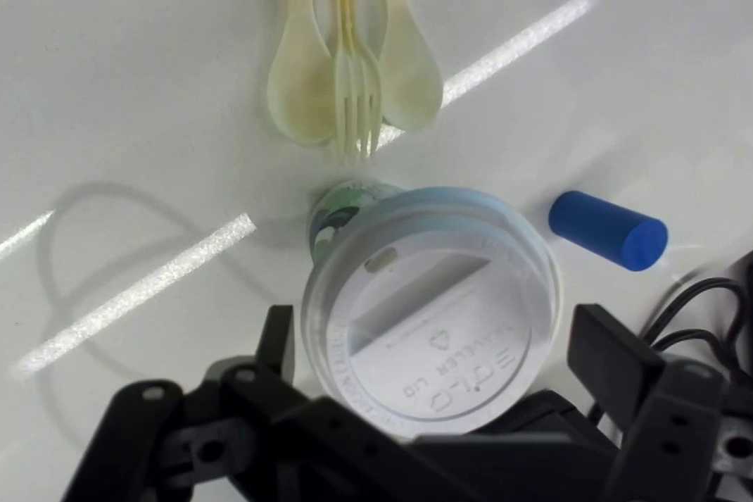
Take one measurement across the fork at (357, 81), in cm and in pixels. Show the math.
True size: about 6.1 cm
Opposite edges: (356, 28), (359, 158)
Size in the image = sqrt((359 - 356)^2 + (158 - 28)^2) = 130 px
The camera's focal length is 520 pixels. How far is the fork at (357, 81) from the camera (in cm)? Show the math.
Depth = focal length * true size / size in the image = 520 * 6.1 / 130 = 24.4 cm
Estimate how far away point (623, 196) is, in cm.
32.9
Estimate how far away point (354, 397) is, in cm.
17.3
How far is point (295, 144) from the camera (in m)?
0.259
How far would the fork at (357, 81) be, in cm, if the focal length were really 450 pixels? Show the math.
Depth = focal length * true size / size in the image = 450 * 6.1 / 130 = 21.1 cm
